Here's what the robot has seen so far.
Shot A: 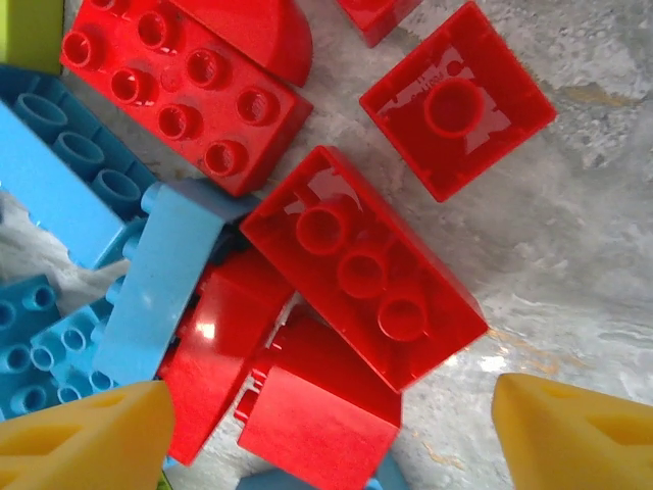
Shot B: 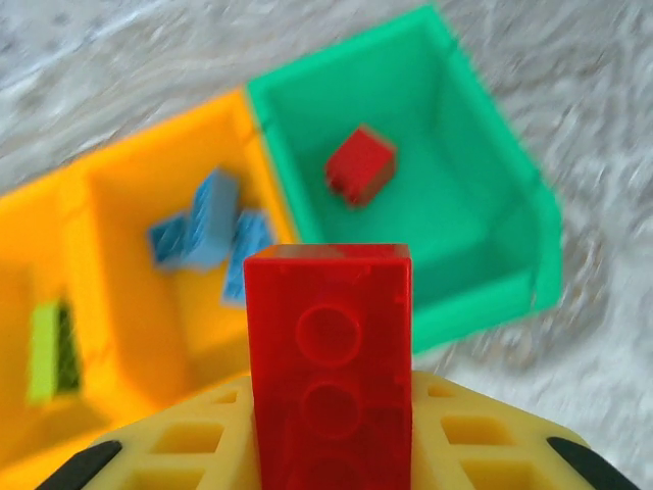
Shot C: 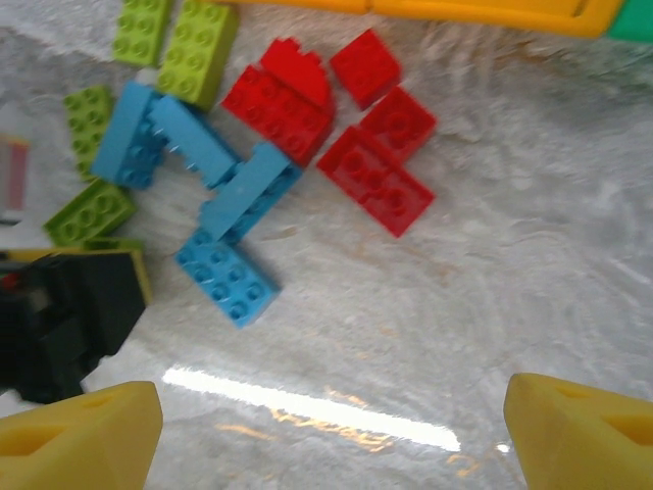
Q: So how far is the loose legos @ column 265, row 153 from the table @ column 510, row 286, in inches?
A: About 6.3 in.
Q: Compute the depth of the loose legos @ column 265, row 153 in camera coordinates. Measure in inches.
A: About 9.0 in.
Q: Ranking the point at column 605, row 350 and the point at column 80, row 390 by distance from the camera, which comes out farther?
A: The point at column 605, row 350.
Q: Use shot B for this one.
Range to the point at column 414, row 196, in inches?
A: About 10.9 in.
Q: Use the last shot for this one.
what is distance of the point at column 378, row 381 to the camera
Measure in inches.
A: About 9.6 in.
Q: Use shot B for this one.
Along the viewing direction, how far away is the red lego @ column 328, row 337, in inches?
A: About 2.6 in.
